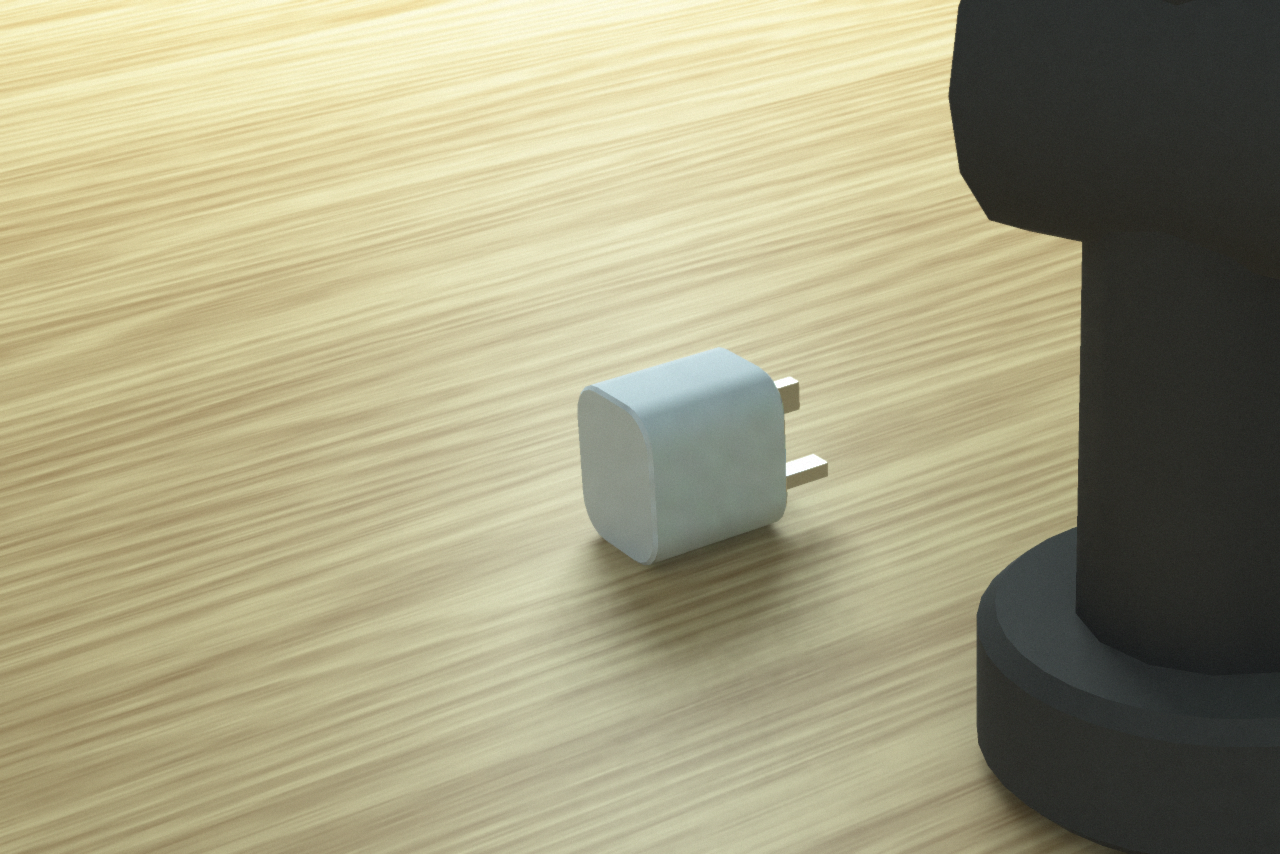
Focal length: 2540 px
Looking through the camera, the charger at (687, 454) is about 63.4 centimeters away.
The direct distance between the charger at (687, 454) and the point at (460, 358) works out to 16.5 centimeters.
Depth-wise, of the point at (1084, 378) and the point at (382, 614), the nearer is the point at (1084, 378).
Of the point at (1070, 191) and the point at (224, 433), the one nearer the lens is the point at (1070, 191).
Seen from the camera, the point at (1069, 439) lies at a depth of 70.4 centimeters.
Taking depth into account, the point at (382, 614) and the point at (346, 801) are 8.5 centimeters apart.
